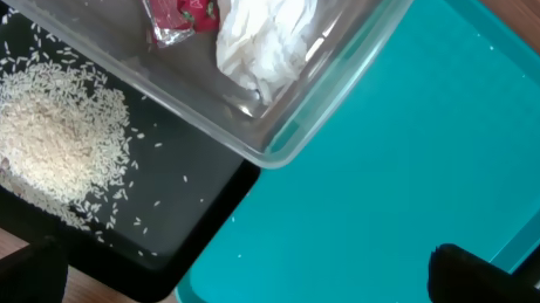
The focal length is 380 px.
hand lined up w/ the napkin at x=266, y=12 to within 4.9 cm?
yes
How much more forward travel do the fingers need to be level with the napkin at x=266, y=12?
~24.0 cm
